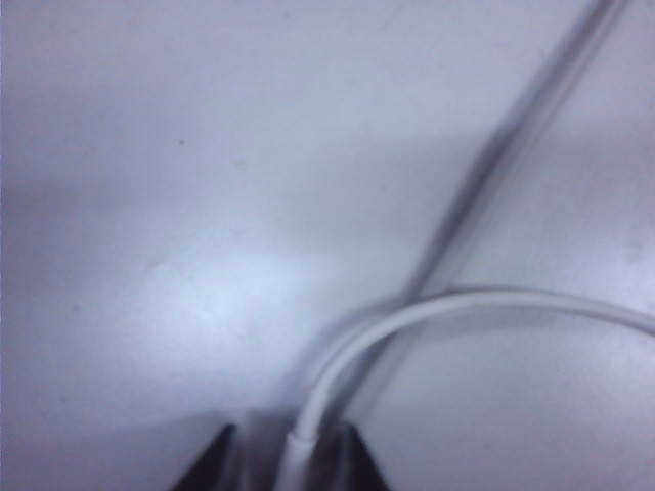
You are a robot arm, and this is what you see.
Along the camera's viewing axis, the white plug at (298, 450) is 9.5 cm out.
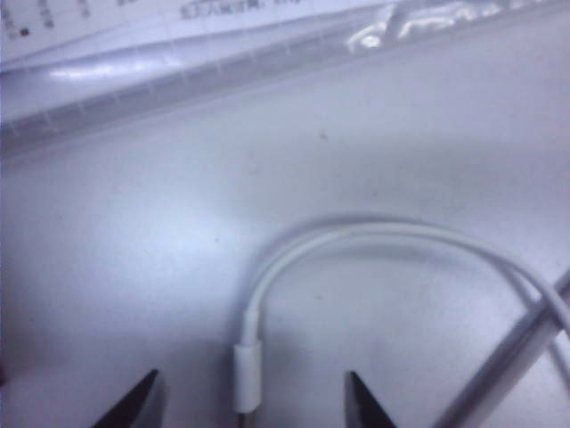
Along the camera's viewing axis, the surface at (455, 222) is 12.3 cm out.
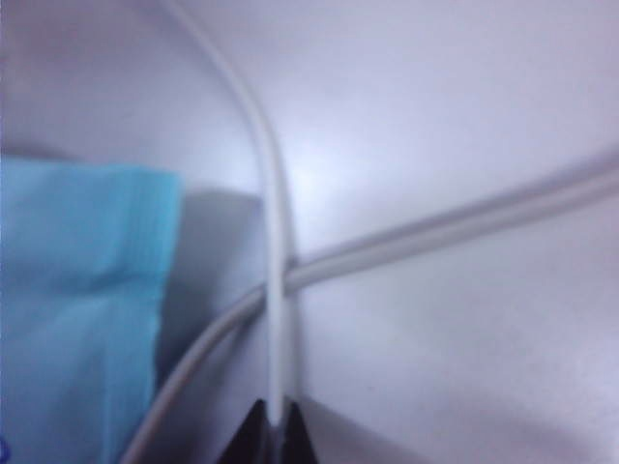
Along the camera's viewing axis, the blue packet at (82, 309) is 8.5 cm out.
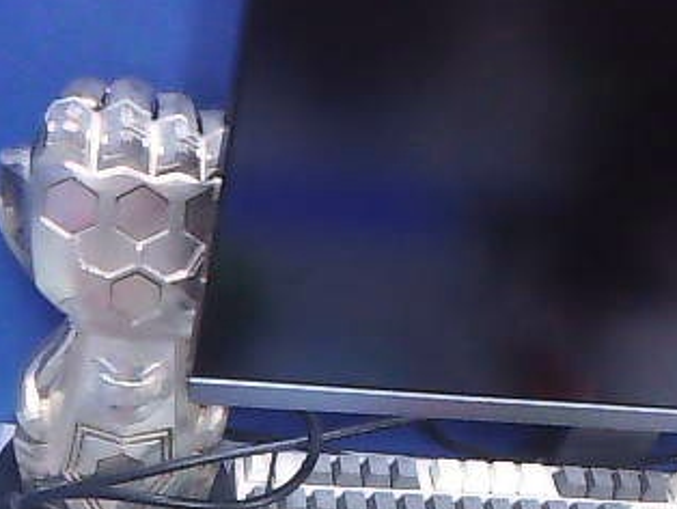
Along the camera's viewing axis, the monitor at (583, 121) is 41.6 cm out.
